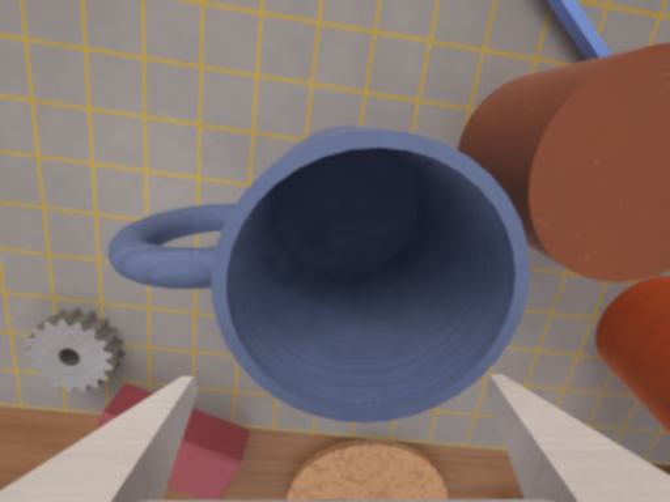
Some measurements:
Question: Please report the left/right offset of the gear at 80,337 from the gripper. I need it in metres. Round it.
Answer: left by 0.11m

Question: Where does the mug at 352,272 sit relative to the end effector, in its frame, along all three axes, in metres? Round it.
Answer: right by 0.01m; up by 0.00m; forward by 0.06m

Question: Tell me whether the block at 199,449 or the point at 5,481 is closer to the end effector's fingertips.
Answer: the block at 199,449

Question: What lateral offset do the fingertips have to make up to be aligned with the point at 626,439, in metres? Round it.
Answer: right by 0.16m

